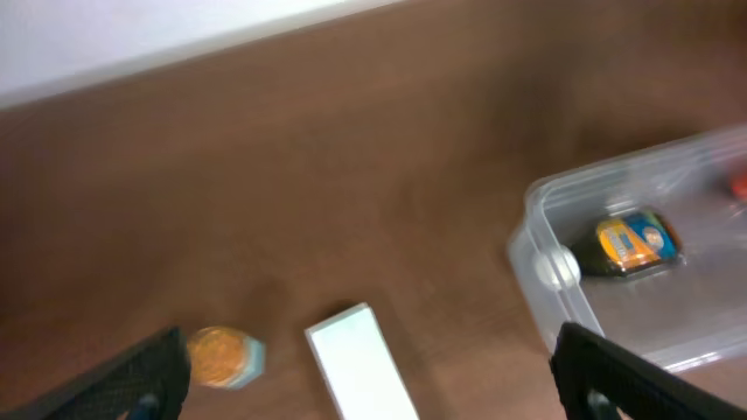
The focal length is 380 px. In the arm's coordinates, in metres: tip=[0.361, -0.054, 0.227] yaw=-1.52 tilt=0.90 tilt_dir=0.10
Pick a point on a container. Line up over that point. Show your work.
Container: at (531, 252)
Where the gripper would land: (385, 375)
Error right in the picture ≈ 0.111 m
Error up in the picture ≈ 0.085 m
Picture right, in the arm's axes = (cos(yaw), sin(yaw)) = (cos(-1.52), sin(-1.52)) = (0.051, -0.999)
Picture up, in the arm's axes = (-sin(yaw), cos(yaw)) = (0.999, 0.051)
Move = error right × picture right + error up × picture up = 0.111 × (0.051, -0.999) + 0.085 × (0.999, 0.051) = (0.091, -0.107) m
New position = tip + move = (0.361, -0.054) + (0.091, -0.107) = (0.452, -0.161) m
Distance to move = √(0.091² + (-0.107)²) = 0.140 m
Lined up before the move (within 0.02 m)? 0.140 ≥ 0.02, so no
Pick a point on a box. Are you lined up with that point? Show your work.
Box: at (355, 357)
Where the gripper would land: (385, 375)
Error right in the picture ≈ -0.022 m
Error up in the picture ≈ 0.012 m
Picture right, in the arm's axes = (cos(yaw), sin(yaw)) = (cos(-1.52), sin(-1.52)) = (0.051, -0.999)
Picture up, in the arm's axes = (-sin(yaw), cos(yaw)) = (0.999, 0.051)
Move = error right × picture right + error up × picture up = -0.022 × (0.051, -0.999) + 0.012 × (0.999, 0.051) = (0.011, 0.023) m
New position = tip + move = (0.361, -0.054) + (0.011, 0.023) = (0.372, -0.031) m
Distance to move = √(0.011² + 0.023²) = 0.025 m
Lined up (within 0.02 m)? 0.025 ≥ 0.02, so no
